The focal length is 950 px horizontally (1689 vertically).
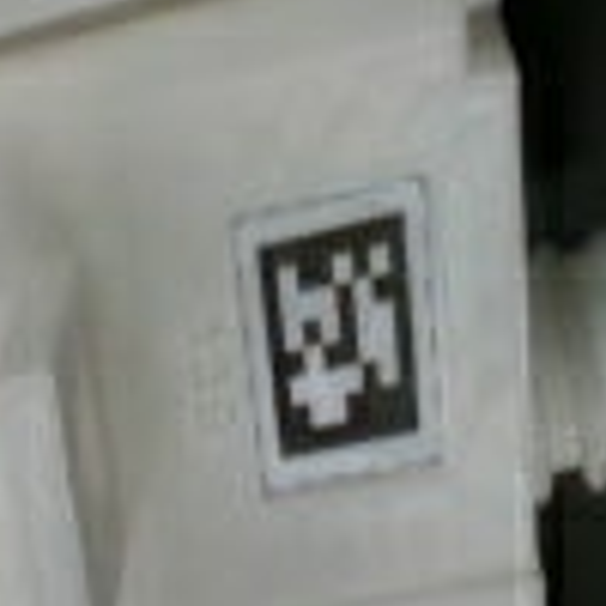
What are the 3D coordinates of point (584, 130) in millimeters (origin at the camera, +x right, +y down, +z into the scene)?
(55, -19, 186)

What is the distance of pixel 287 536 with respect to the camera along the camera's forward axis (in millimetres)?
140

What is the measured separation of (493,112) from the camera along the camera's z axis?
123mm

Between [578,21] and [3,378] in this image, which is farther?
[578,21]

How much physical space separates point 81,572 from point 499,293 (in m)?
0.058

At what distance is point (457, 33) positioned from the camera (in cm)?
12.0

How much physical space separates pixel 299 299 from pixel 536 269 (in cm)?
5.2

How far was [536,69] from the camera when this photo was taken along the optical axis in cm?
18.3

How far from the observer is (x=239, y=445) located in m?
0.136

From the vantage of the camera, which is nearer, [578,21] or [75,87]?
[75,87]

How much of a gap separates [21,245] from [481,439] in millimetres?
65

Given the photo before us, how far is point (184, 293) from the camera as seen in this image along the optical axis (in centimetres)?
13.0

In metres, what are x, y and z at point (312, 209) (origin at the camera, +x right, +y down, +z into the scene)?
(0.001, -0.007, 0.126)

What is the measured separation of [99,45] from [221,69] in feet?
0.051

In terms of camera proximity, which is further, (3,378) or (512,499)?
(512,499)

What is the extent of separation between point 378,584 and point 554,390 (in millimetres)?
36

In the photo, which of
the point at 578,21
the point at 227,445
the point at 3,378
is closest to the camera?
the point at 3,378

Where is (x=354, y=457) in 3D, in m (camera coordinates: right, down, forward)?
(0.007, 0.012, 0.137)

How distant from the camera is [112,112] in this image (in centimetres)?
12.3

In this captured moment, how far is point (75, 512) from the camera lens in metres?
0.118

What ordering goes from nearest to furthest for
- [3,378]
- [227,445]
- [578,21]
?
1. [3,378]
2. [227,445]
3. [578,21]

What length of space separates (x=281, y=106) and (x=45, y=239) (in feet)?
0.110

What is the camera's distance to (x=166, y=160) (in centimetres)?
12.5
